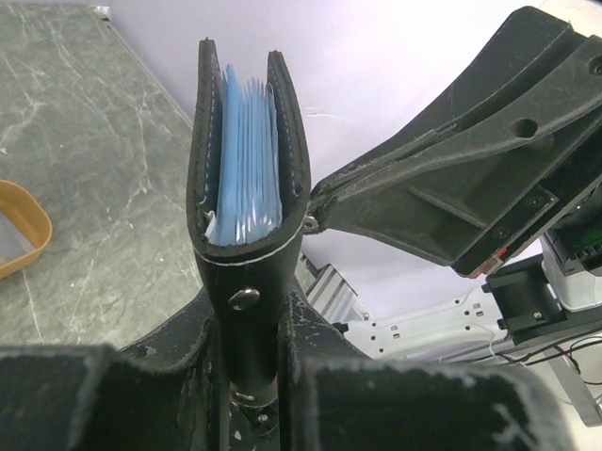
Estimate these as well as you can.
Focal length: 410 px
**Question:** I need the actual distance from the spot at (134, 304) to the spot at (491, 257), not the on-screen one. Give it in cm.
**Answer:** Roughly 47.5 cm in a straight line.

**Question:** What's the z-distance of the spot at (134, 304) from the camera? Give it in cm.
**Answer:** 53.2 cm from the camera.

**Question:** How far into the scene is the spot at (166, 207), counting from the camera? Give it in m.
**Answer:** About 0.650 m from the camera.

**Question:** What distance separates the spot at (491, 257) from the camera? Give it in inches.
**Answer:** The depth is 7.1 in.

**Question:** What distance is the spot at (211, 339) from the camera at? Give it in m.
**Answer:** Somewhere near 0.081 m.

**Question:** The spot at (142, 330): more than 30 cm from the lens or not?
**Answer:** yes

